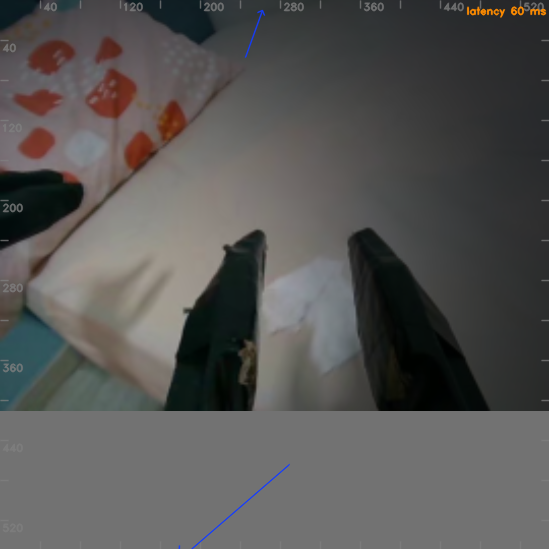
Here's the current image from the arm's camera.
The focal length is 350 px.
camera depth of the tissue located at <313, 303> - 27.1cm.
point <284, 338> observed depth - 26.0cm.
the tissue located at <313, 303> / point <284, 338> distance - 3.4cm.
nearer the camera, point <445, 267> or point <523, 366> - Point <523, 366>.
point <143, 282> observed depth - 37.0cm.
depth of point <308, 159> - 42.0cm.
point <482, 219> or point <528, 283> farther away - Point <482, 219>.
